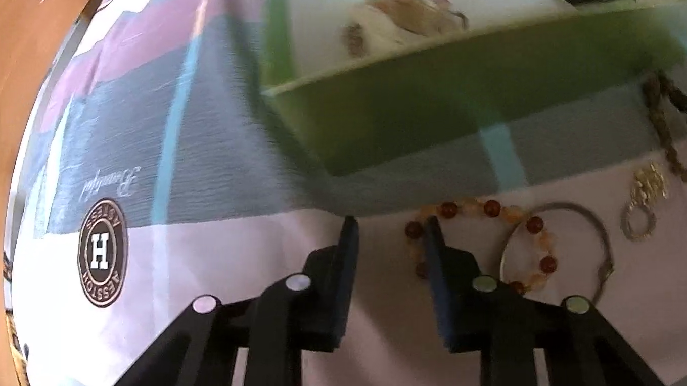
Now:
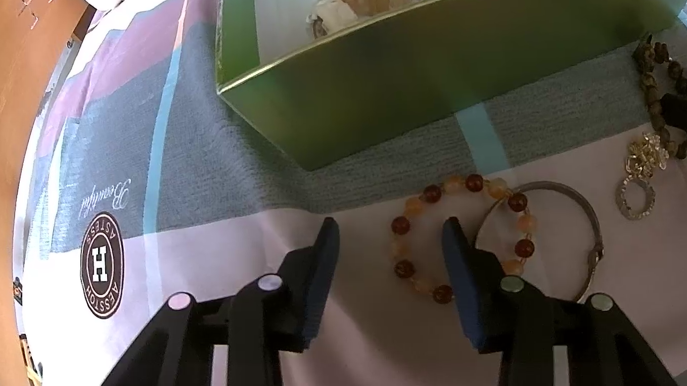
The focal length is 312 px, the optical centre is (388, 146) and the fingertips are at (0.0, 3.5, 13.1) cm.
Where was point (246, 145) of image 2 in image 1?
[270, 145]
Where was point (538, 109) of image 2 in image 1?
[556, 133]
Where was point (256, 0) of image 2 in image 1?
out of view
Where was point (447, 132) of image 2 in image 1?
[471, 149]
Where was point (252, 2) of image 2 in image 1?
[286, 0]
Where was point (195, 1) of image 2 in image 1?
out of view
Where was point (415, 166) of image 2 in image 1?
[438, 179]
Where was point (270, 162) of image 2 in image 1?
[296, 165]
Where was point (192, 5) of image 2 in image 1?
out of view
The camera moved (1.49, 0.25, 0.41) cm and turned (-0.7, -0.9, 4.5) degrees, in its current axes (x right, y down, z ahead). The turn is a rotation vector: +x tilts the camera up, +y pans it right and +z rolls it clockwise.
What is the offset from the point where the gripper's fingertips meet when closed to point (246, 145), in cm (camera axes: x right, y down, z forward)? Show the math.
In image 1: (270, 145)
Lens distortion: too large to triangulate
Depth by eye: about 14.4 cm
Right of the camera: about -7.1 cm
Down from the camera: about -0.1 cm
Offset = (right, down, depth) - fingertips = (-7.1, -0.1, 14.4) - (0.0, 3.5, 13.1) = (-7.1, -3.6, 1.3) cm
Would closing now pinch that exact spot? no
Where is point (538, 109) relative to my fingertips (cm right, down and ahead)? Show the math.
In image 1: (556, 133)
Lens distortion: too large to triangulate
Depth by eye: about 13.7 cm
Right of the camera: about 7.2 cm
Down from the camera: about -1.8 cm
Offset = (right, down, depth) - fingertips = (7.2, -1.8, 13.7) - (0.0, 3.5, 13.1) = (7.2, -5.3, 0.6) cm
Would closing now pinch that exact spot? no
